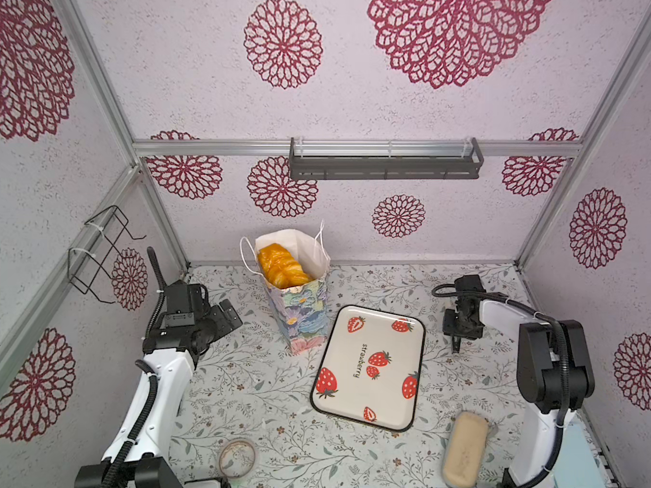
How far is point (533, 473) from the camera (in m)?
0.63
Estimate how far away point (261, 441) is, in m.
0.86
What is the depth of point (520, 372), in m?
0.59
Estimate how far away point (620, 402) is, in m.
0.86
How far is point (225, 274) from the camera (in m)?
1.22
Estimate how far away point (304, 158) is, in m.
0.94
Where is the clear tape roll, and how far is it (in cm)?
(239, 455), 84.3 cm
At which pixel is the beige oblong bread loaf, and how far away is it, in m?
(467, 437), 0.838 m
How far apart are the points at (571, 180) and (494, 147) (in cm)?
26.3
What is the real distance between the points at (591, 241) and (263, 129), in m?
0.92
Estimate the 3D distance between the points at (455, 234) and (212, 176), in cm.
79.1
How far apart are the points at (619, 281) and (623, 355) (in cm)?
17.8
